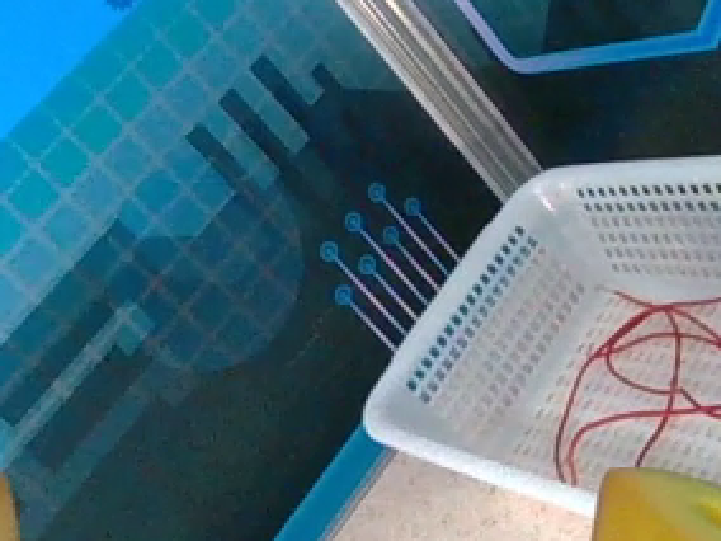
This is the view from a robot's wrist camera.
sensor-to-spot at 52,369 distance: 78.1 centimetres
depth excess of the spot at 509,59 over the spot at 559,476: 16.0 centimetres
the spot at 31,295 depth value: 76.7 centimetres
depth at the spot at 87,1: 76.6 centimetres
